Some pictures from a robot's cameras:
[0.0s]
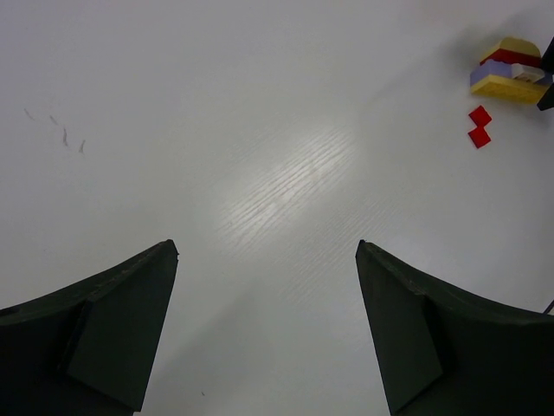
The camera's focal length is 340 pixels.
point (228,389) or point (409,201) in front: point (228,389)
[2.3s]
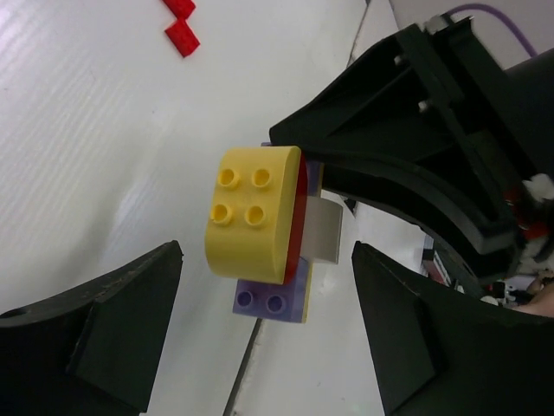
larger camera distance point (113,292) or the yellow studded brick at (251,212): the yellow studded brick at (251,212)
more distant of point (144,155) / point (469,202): point (144,155)
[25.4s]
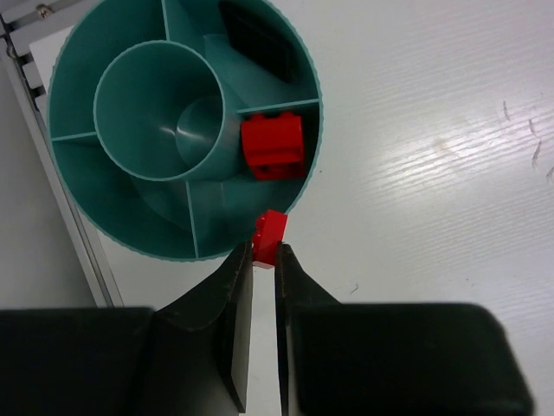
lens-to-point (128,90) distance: 0.17 metres
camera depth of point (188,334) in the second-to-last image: 0.28 metres
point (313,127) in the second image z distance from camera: 0.17 metres
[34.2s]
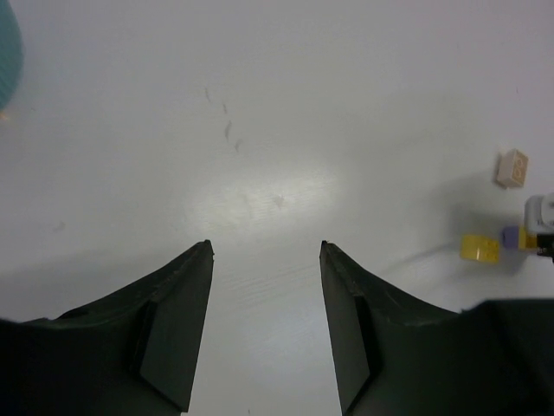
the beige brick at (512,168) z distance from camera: 0.47 metres
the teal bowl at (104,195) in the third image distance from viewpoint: 0.21 metres
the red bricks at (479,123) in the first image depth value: 0.42 metres
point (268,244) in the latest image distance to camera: 0.34 metres
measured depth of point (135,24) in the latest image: 0.30 metres
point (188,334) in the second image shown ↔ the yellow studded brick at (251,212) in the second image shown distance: 0.19 metres
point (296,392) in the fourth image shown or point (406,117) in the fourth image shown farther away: point (406,117) in the fourth image shown
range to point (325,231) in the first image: 0.36 metres
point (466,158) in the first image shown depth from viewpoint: 0.42 metres
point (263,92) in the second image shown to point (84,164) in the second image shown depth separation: 0.14 metres
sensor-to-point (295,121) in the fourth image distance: 0.36 metres
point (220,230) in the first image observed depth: 0.34 metres
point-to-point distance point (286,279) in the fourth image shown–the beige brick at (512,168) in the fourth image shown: 0.37 metres
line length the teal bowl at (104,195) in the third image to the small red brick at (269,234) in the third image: 0.12 metres
